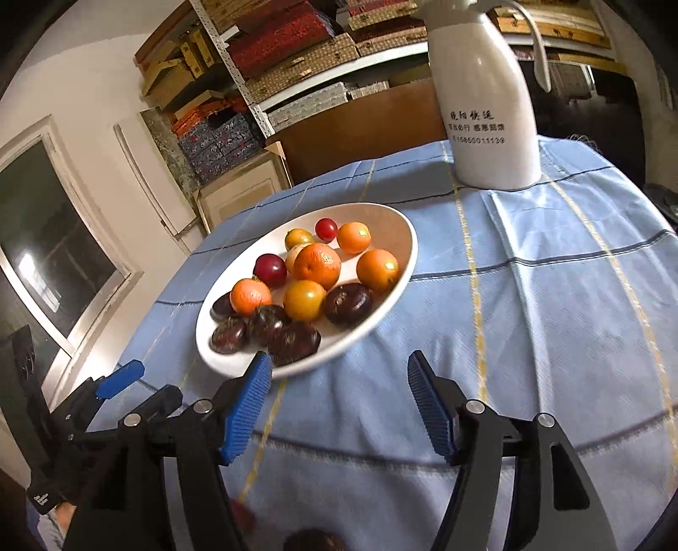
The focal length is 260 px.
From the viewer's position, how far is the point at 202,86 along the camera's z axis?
101.6 cm

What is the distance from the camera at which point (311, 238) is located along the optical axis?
0.321 meters

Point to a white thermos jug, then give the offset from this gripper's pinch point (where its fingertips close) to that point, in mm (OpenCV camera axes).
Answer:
[487,106], offset (174, -256, 90)

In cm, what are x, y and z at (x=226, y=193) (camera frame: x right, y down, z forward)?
(-62.4, -51.6, 125.9)

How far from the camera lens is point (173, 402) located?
132mm

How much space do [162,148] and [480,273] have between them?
170.9 cm

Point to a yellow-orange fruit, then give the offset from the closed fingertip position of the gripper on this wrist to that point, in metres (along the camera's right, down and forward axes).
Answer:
(304, 300), offset (-0.032, -0.027, 0.092)

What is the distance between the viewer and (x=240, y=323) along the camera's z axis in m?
0.246

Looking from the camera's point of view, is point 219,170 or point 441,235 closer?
point 441,235

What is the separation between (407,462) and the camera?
12.8 centimetres

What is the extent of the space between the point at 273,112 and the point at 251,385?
131.8cm

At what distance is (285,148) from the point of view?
3.612 ft

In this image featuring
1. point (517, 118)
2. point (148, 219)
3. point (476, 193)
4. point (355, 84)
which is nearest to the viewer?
point (517, 118)

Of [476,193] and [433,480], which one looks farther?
[476,193]

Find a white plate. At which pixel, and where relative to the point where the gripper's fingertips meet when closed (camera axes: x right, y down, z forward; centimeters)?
(398, 231), offset (5.7, -9.5, 12.8)

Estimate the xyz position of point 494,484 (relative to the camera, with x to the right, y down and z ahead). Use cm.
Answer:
(3.8, 4.8, 4.2)

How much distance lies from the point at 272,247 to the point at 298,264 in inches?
5.45

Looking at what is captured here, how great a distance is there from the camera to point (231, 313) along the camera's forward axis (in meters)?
0.276

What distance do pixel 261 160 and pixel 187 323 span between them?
102.2 centimetres

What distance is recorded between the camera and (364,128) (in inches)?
38.14
